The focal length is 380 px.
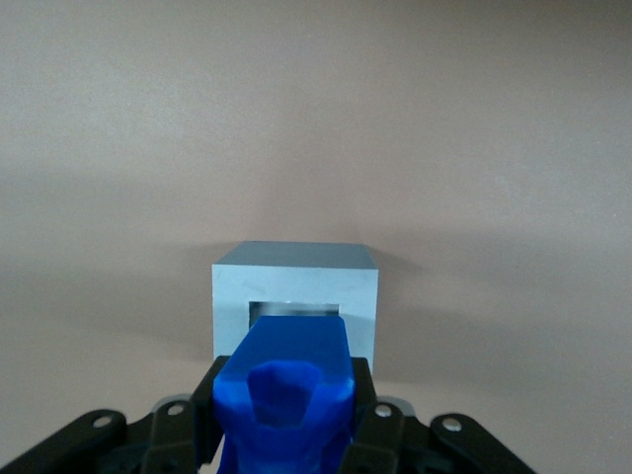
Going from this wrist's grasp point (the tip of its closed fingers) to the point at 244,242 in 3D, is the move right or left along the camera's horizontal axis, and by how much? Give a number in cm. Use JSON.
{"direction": "left", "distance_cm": 4.5}

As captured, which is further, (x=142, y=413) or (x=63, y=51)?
(x=142, y=413)

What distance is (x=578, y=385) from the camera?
0.963ft

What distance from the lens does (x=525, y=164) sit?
0.270m

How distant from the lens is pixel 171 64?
0.867ft

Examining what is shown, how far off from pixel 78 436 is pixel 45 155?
0.833 feet

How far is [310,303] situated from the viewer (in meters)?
0.212

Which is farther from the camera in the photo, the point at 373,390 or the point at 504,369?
the point at 504,369

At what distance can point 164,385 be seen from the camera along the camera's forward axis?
0.980ft

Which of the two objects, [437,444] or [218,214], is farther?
[218,214]

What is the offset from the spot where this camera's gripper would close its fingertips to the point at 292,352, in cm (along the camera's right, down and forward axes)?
(-0.1, -1.0, -1.2)

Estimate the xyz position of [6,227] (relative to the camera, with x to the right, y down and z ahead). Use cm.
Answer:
(-23.6, -0.8, 28.3)

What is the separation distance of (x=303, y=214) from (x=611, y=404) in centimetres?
28.2

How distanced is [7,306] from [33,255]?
0.156ft

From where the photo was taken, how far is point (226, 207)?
278 mm

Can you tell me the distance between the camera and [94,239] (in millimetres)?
283

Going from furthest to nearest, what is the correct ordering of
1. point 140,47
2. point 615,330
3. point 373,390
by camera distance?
point 615,330 → point 140,47 → point 373,390

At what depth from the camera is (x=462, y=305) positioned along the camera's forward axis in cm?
28.6

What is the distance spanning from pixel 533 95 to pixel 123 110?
11.39 inches

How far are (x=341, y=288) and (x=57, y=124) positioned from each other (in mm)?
238

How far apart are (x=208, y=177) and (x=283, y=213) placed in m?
0.060

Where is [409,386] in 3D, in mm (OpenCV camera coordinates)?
(69, 116, 295)

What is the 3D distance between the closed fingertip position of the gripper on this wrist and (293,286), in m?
0.058

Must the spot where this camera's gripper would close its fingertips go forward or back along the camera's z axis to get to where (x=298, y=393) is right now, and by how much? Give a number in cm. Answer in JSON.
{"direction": "back", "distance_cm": 2.4}

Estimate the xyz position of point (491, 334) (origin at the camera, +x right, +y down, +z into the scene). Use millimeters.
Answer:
(130, 74, 289)

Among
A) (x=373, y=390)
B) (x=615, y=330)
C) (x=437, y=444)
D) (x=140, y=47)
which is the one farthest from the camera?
(x=615, y=330)

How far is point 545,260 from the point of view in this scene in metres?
0.280
